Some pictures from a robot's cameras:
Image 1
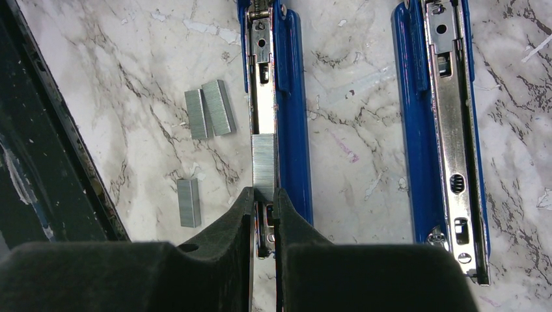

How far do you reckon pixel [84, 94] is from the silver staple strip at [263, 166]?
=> Approximately 17.6 centimetres.
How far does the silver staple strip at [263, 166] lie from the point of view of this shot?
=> I'd estimate 14.6 centimetres.
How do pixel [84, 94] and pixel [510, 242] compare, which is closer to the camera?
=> Pixel [510, 242], by the look of it.
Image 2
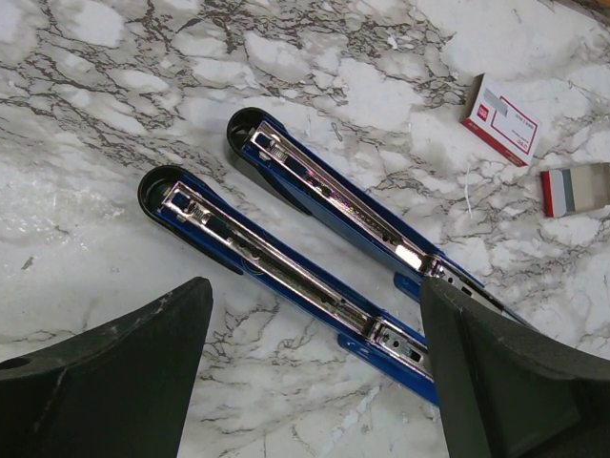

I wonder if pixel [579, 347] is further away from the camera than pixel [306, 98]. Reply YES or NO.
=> YES.
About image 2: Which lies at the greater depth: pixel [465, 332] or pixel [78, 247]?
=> Pixel [78, 247] lies farther out.
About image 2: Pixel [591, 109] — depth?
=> 35.0 centimetres, roughly.
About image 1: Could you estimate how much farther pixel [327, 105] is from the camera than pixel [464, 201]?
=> by 3.8 centimetres
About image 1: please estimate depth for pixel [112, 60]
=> Around 21.1 centimetres.
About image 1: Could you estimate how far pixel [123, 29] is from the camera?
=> The depth is 20.4 centimetres.
